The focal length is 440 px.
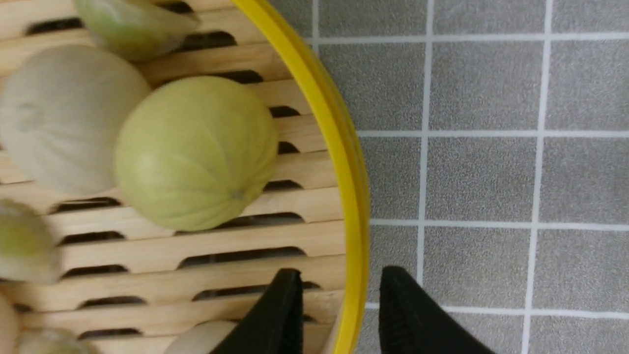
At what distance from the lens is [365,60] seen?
16.9 cm

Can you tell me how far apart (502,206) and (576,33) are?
0.070m

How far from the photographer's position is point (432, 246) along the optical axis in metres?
0.188

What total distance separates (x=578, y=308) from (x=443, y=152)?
91 mm

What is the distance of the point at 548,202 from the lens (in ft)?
0.596

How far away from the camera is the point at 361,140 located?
178 millimetres

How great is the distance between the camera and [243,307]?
17.9 cm

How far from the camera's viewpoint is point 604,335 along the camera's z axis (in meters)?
0.194

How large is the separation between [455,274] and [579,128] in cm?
7.6

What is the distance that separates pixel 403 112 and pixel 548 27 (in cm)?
6.0

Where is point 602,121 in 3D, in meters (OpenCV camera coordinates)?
(0.111, -0.023, 0.171)

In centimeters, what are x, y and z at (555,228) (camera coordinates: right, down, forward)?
(10.0, 1.9, 18.4)

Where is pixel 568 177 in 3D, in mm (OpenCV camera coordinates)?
(102, -2, 179)

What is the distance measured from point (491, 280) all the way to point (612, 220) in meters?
0.053

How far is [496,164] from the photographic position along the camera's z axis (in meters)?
0.179

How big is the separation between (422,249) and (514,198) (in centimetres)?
4.3

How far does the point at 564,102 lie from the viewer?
0.171 meters

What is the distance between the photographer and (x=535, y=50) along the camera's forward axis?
16.6cm
